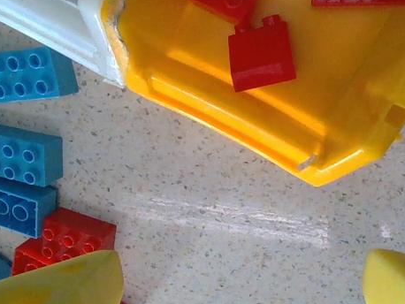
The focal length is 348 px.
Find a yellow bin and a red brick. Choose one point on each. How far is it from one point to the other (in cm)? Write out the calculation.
Yellow bin: at (218, 95), depth ≈ 17.5 cm
Red brick: at (68, 236), depth ≈ 24.2 cm
Difference across the image ≈ 14.2 cm
Depth difference = 24.2 − 17.5 = 6.7 cm
Total distance = √(difference across the image² + depth difference²) = √(14.2² + 6.7²) = 15.7 cm
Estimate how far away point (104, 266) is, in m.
0.083
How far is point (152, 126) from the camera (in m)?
0.231
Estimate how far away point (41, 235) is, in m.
0.251
